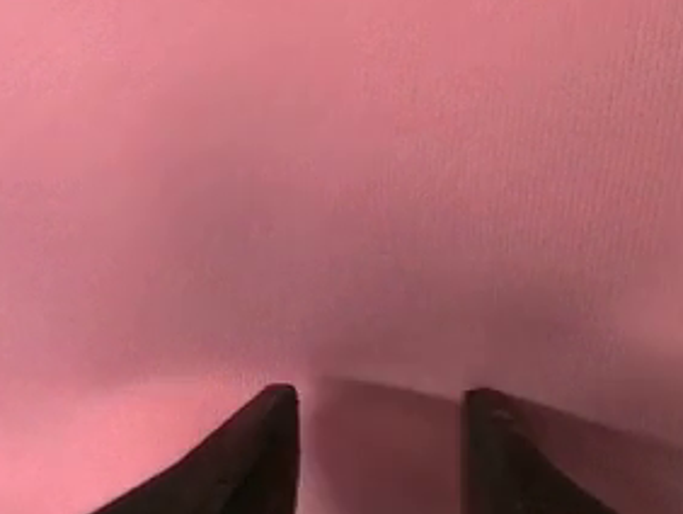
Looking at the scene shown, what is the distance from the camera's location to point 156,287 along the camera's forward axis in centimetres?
14.0

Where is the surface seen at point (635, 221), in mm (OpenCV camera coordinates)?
(36, -4, 113)

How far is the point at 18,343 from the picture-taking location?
0.498ft

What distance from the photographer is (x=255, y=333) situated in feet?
0.454

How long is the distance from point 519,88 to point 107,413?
8.4 centimetres

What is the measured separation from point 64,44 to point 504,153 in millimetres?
62

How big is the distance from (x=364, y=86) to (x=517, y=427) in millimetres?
47

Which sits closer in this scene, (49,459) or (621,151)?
(621,151)

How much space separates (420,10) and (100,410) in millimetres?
81

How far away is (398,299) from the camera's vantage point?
0.127 meters

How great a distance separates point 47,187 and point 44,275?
0.046ft

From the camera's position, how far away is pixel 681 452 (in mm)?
119

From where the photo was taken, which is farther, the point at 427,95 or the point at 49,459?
the point at 49,459

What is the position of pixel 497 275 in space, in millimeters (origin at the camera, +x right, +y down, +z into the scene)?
(20, 2, 120)

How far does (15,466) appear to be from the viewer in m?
0.162

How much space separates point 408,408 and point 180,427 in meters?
0.038

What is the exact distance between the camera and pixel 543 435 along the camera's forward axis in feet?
0.414

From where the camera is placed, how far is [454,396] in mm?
131

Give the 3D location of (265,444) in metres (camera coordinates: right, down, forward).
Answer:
(-0.009, 0.023, 0.117)

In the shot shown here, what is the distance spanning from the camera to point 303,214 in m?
0.128
